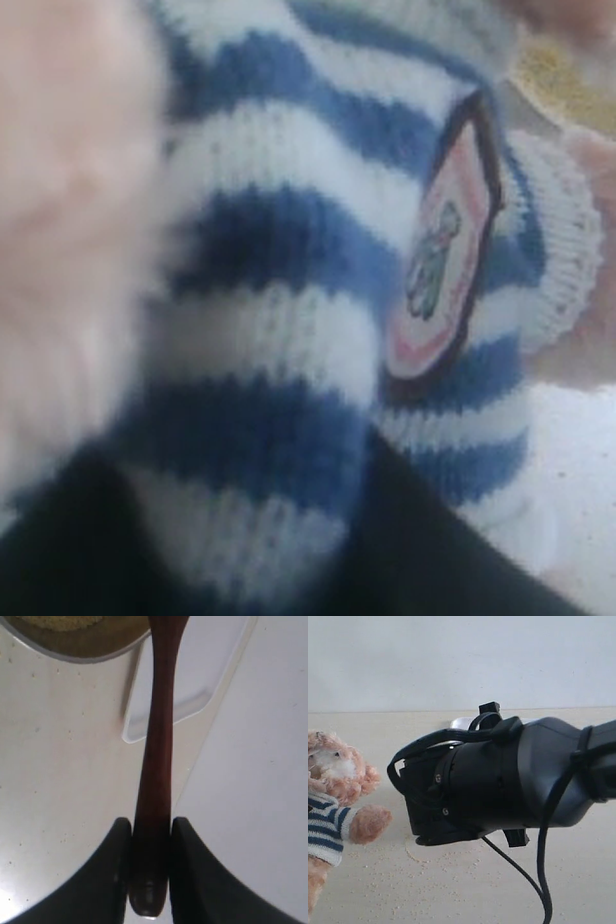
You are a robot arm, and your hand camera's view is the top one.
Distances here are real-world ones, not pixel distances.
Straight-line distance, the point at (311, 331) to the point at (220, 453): 1.3 centimetres.
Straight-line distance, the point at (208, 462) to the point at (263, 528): 0.7 centimetres.
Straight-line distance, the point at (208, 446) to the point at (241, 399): 0.5 centimetres.
